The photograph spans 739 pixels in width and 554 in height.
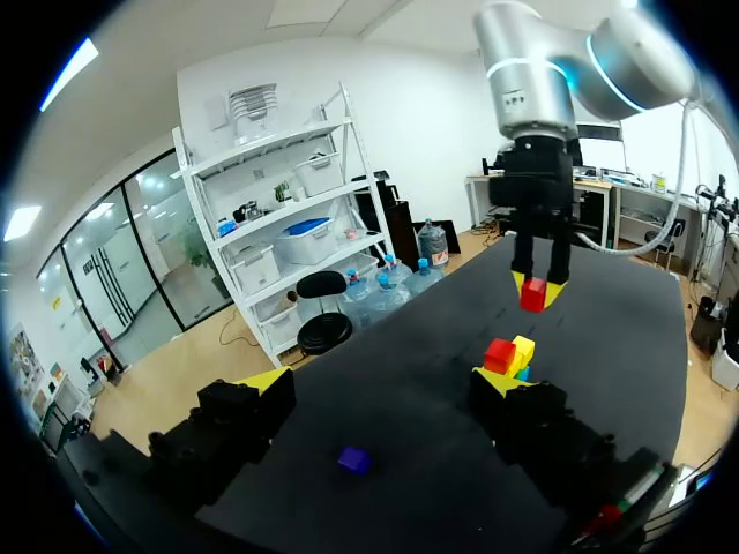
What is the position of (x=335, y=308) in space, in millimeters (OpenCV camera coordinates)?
(-291, 172, 1541)

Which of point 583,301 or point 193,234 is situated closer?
point 583,301

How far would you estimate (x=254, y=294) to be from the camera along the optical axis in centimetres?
136.5

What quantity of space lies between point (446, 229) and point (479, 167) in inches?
47.07

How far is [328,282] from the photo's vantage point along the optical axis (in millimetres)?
1302

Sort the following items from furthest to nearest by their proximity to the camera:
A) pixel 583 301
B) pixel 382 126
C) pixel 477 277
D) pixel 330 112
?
pixel 382 126 → pixel 330 112 → pixel 477 277 → pixel 583 301

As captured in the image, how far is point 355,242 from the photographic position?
1702 millimetres

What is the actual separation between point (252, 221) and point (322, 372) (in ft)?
3.84

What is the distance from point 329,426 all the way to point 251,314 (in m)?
1.28

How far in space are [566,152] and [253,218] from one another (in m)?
1.48

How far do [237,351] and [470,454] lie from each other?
2173mm

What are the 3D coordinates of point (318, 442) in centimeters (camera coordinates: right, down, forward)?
(-9.8, 25.3, 31.3)

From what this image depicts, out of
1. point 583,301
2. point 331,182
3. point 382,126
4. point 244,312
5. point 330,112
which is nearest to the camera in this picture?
point 583,301

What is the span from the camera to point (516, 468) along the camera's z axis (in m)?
0.20

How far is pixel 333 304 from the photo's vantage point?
1529mm

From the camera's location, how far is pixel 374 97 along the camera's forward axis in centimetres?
178.1

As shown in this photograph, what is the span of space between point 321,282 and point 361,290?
28.0 centimetres

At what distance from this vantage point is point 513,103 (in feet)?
0.54

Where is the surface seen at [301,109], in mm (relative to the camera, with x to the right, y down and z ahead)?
(-626, -1377, 1503)

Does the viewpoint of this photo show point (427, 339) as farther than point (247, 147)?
No

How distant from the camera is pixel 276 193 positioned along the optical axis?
1447 millimetres

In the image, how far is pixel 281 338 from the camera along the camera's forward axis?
1.54m

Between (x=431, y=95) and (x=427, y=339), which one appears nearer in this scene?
(x=427, y=339)
